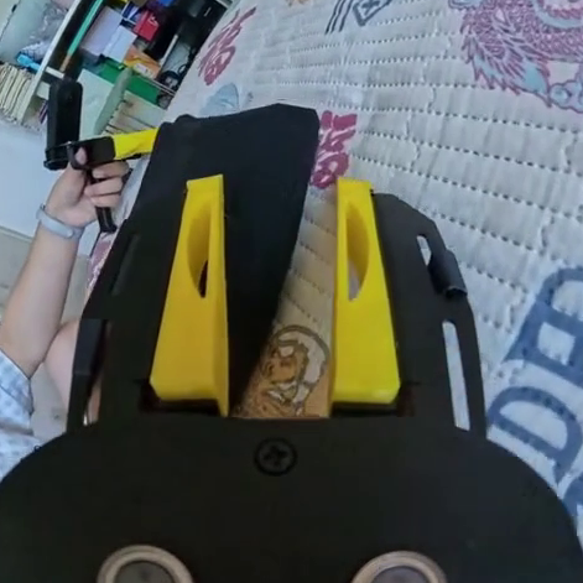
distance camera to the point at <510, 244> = 10.1 cm
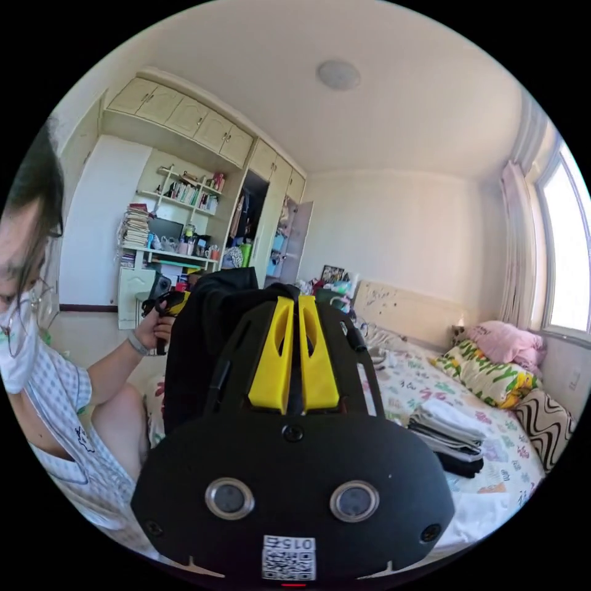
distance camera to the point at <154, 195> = 148.1 cm
